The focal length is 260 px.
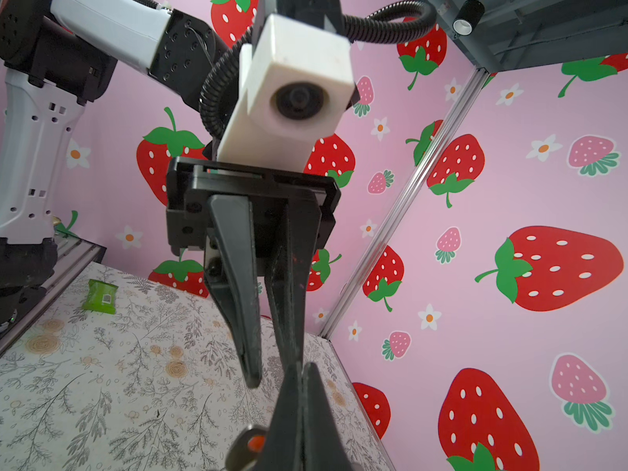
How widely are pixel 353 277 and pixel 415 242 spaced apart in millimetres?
240

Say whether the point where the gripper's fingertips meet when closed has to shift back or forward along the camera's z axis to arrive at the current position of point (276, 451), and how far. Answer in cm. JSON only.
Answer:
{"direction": "back", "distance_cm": 3.5}

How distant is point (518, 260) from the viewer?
57.8 cm

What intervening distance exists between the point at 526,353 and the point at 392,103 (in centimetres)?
66.0

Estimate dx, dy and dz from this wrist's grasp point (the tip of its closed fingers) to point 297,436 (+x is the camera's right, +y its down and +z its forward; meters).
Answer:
(0.001, -0.003, -0.031)

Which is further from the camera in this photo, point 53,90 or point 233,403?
point 233,403

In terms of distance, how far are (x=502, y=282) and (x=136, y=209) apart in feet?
2.90

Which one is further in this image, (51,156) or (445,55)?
(445,55)

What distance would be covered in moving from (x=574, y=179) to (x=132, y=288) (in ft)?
3.20

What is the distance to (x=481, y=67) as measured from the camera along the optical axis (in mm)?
833

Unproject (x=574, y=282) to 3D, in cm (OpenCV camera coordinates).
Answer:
(46.4, 7.8, 49.3)

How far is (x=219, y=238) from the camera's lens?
0.399 feet

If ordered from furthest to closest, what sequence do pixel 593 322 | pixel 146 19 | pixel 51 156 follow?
pixel 593 322 → pixel 51 156 → pixel 146 19

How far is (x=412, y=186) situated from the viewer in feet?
2.89

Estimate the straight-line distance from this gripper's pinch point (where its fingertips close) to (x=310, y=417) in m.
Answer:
0.03

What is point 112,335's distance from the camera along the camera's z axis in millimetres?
471

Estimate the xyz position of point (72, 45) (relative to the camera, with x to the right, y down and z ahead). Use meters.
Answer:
(-0.289, -0.213, 0.298)

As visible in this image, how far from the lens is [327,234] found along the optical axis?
0.606 feet

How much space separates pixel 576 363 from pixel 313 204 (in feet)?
1.86

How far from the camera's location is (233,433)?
44.8 centimetres

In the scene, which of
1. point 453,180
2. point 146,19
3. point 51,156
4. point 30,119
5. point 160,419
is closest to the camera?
point 146,19

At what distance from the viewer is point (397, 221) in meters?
0.90

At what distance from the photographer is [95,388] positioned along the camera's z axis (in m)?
0.38

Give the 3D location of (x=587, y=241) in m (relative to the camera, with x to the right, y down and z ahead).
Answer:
(0.494, 0.010, 0.500)

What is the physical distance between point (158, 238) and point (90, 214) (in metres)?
0.16

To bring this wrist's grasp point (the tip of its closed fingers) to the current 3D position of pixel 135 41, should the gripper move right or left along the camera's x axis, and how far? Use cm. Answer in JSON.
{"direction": "left", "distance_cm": 16.0}

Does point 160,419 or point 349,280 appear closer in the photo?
point 160,419
